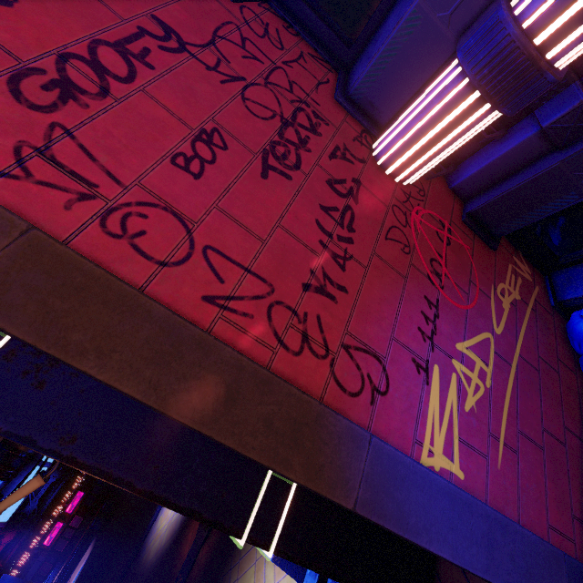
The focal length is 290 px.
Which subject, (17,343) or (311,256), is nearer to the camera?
(311,256)

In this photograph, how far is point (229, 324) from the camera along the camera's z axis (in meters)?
2.07

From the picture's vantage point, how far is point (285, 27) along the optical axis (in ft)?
11.9

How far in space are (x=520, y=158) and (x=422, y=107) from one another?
1.69 meters

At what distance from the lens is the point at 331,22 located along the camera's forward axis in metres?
3.74

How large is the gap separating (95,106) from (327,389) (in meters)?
2.72

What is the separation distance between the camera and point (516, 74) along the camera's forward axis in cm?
247

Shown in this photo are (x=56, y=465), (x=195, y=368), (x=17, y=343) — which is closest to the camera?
(x=195, y=368)

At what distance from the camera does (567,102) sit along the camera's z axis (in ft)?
10.3

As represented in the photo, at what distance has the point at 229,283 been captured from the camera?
85.5 inches

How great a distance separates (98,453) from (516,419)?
184 inches

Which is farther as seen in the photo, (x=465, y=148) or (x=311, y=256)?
(x=465, y=148)

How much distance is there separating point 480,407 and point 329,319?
2042 millimetres

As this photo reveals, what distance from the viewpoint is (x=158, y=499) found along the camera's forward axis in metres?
3.25

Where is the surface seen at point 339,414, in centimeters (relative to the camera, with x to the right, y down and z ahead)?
(34, 88, 208)

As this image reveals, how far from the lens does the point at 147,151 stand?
2195mm

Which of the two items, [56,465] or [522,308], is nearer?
[522,308]

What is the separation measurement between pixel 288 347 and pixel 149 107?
2197mm

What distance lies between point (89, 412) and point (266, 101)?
384cm

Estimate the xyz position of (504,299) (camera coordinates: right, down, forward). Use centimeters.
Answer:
(299, 11, 409)

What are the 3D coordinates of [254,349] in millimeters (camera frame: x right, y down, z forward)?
(-266, 417, 2104)

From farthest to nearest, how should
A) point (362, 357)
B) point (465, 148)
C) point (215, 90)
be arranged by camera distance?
1. point (465, 148)
2. point (215, 90)
3. point (362, 357)

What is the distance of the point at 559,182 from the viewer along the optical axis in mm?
3508
